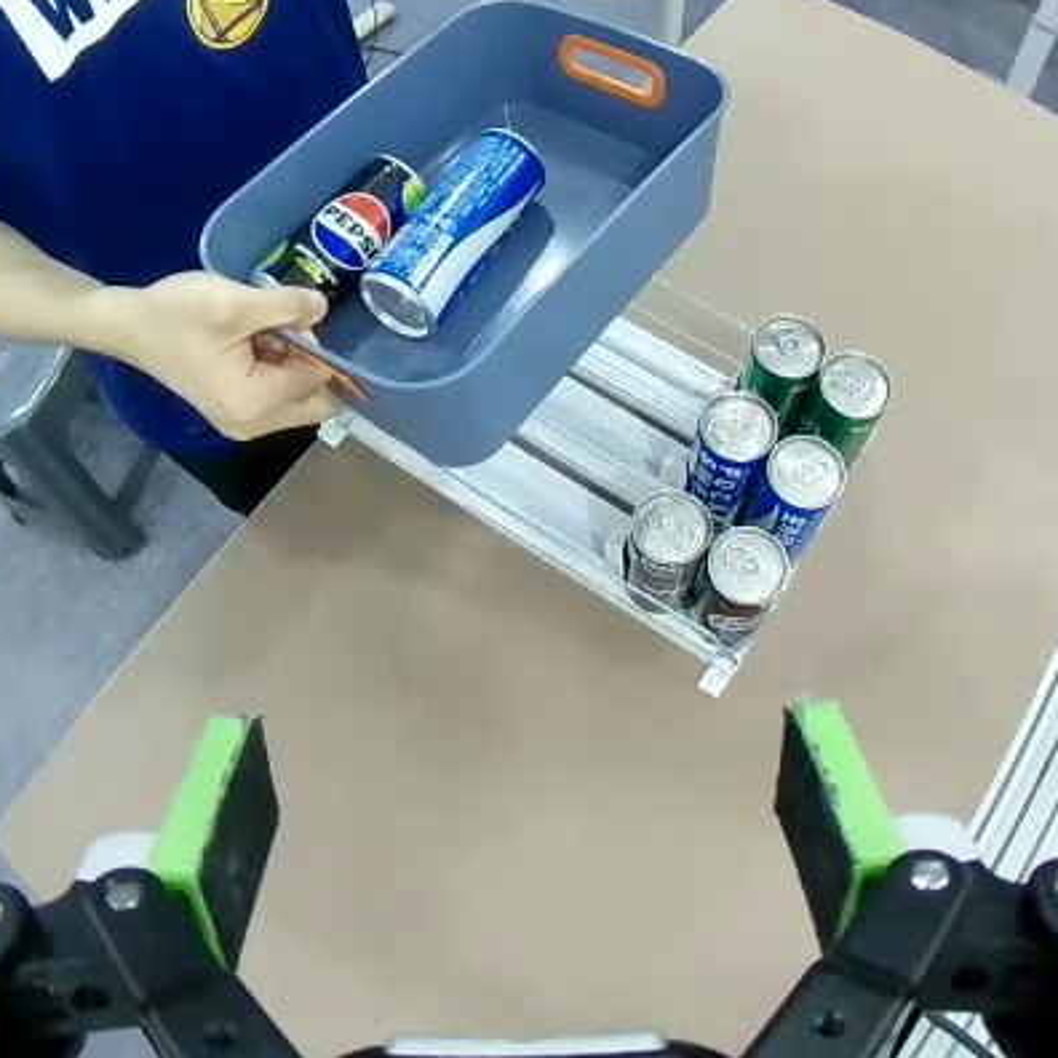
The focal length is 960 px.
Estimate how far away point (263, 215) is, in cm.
53.2
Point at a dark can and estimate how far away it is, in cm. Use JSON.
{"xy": [343, 239], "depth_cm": 53.9}
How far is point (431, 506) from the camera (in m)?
0.751
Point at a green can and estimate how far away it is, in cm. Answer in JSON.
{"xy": [853, 394], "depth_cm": 62.2}
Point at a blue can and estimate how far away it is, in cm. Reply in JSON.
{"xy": [498, 172], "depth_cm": 55.3}
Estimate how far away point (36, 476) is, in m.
1.435
